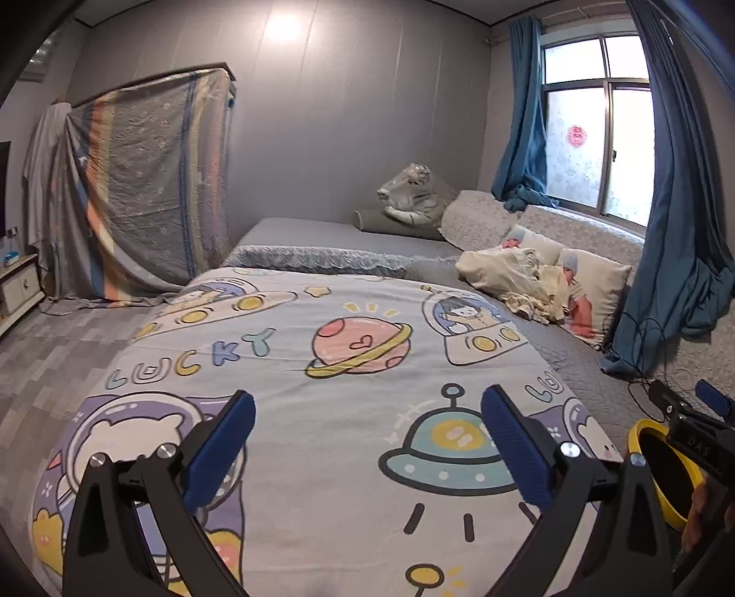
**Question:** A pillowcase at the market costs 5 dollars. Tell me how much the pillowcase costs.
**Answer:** The pillowcase costs 5 dollars.

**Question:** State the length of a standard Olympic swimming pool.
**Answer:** A standard Olympic swimming pool is 50 meters long.

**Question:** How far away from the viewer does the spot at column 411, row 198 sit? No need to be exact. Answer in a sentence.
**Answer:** The depth is 2.1 metres.

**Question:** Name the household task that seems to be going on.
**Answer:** Making the bed

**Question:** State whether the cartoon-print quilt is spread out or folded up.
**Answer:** Spread out

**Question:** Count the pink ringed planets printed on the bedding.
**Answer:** One

